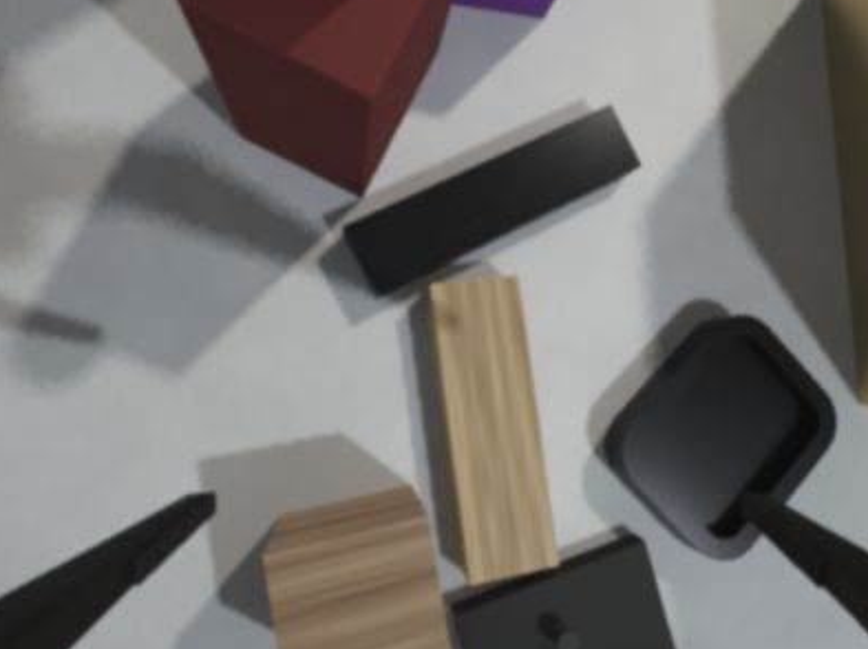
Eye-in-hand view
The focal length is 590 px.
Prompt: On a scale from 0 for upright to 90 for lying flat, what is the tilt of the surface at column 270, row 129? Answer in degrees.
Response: 0°

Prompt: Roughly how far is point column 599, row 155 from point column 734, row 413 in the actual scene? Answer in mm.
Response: 110 millimetres

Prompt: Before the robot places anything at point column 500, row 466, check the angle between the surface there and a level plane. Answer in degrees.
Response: 0°

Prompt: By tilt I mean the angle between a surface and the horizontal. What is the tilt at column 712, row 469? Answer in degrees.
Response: 0°

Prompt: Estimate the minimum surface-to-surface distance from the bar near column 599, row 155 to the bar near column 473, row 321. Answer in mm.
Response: 4 millimetres

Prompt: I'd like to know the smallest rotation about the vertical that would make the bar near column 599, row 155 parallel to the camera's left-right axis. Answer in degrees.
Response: 28°

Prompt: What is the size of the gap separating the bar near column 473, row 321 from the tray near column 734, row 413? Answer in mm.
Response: 28 millimetres

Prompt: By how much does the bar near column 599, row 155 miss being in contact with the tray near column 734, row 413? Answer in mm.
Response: 64 millimetres

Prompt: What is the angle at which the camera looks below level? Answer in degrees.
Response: 81°

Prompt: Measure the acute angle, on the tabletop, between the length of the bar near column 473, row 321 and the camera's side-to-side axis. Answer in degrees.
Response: 82°

